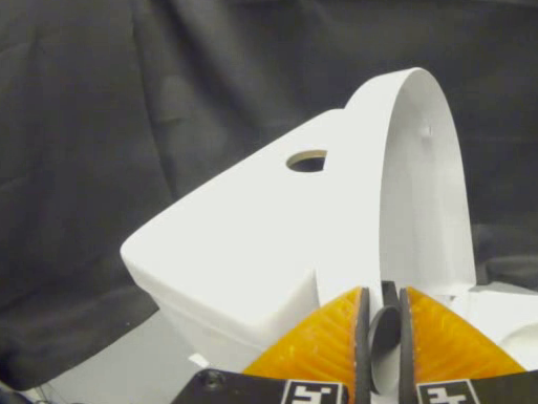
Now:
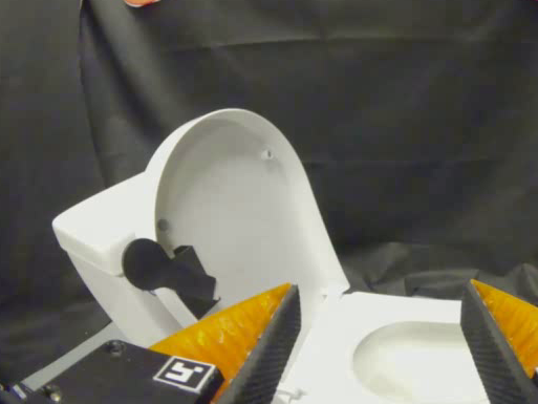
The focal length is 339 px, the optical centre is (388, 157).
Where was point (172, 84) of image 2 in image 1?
[244, 39]
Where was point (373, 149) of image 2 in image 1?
[485, 124]
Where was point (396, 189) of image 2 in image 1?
[502, 169]
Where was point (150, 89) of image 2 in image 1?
[217, 45]
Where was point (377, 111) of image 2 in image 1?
[494, 83]
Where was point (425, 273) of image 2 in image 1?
[508, 258]
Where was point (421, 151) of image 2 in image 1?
[534, 130]
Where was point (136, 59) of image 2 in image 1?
[202, 11]
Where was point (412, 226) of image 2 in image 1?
[510, 209]
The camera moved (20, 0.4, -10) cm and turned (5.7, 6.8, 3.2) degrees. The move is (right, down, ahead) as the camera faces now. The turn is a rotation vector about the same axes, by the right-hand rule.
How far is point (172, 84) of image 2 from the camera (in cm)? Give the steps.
Match in image 1: (244, 39)
Lens distortion: too large to triangulate
Depth by eye ≈ 94.4 cm
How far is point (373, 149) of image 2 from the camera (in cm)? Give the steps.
Match in image 1: (485, 124)
Lens distortion: too large to triangulate
Depth by eye ≈ 103.2 cm
